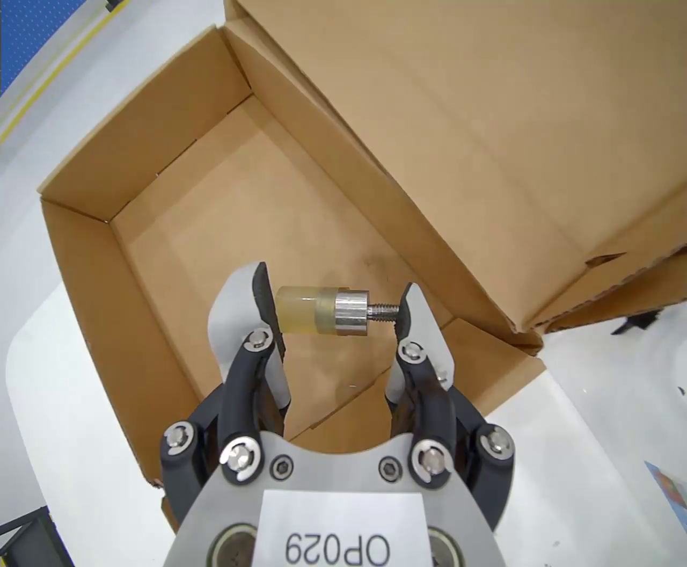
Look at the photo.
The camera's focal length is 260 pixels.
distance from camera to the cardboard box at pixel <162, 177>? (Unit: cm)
24.4 centimetres
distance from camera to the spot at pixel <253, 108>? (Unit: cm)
23.9 centimetres
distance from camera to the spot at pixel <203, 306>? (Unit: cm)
21.7 centimetres
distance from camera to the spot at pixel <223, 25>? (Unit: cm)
18.3 centimetres
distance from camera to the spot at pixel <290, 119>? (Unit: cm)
20.4 centimetres
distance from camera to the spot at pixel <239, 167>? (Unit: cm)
23.1 centimetres
